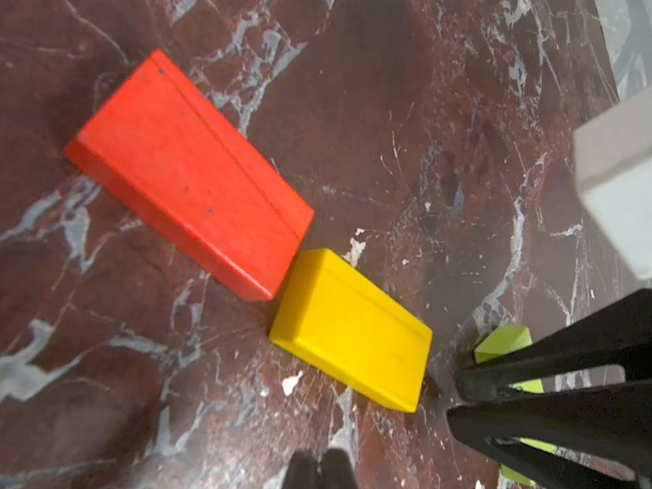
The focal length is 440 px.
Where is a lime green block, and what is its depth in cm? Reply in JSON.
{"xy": [514, 334], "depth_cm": 21.2}
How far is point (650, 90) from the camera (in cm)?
9.4
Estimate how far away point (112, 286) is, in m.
0.11
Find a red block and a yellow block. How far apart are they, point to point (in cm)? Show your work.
Red block: pixel (159, 148), depth ≈ 10.3 cm
Yellow block: pixel (343, 326), depth ≈ 13.6 cm
Difference across the image ≈ 6.4 cm
Depth difference = 13.6 − 10.3 = 3.3 cm
Distance = √(difference across the image² + depth difference²) = √(6.4² + 3.3²) = 7.2 cm
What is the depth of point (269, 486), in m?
0.13
